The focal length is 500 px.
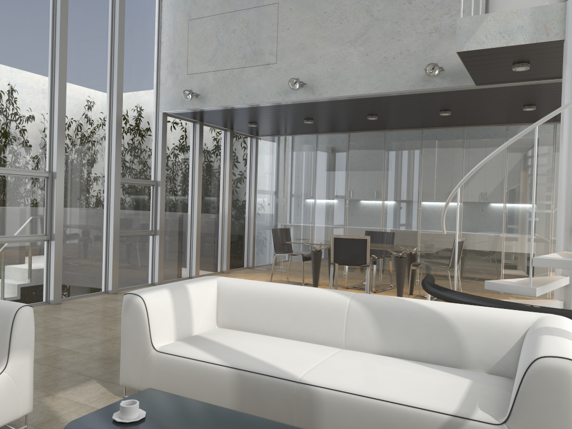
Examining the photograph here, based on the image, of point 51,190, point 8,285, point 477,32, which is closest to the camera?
point 477,32

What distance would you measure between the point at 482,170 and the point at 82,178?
19.9ft

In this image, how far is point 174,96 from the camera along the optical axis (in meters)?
7.53

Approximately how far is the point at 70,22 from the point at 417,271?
644cm

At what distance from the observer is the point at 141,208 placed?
746 cm

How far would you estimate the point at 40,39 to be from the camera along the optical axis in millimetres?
5921

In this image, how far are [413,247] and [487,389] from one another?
16.3 feet

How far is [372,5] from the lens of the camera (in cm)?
605

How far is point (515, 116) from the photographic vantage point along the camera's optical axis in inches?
283

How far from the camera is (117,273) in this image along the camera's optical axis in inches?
273

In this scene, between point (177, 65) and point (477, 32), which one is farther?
point (177, 65)

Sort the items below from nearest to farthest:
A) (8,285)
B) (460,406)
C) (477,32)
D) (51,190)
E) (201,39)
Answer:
(460,406), (477,32), (8,285), (51,190), (201,39)

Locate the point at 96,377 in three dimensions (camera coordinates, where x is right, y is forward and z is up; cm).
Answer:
(-137, 360, -119)

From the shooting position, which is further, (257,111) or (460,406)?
(257,111)

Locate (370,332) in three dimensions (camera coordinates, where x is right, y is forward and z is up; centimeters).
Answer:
(53, 314, -74)

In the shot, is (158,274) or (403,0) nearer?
(403,0)

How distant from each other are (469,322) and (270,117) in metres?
5.55

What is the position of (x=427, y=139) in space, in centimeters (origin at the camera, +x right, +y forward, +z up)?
(240, 843, 128)

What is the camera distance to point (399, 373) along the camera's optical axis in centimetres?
272

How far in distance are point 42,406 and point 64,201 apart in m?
3.73

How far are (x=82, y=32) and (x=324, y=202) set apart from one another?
16.2 feet

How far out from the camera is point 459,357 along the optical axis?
9.44 ft

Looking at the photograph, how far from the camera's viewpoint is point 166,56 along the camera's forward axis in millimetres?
7597
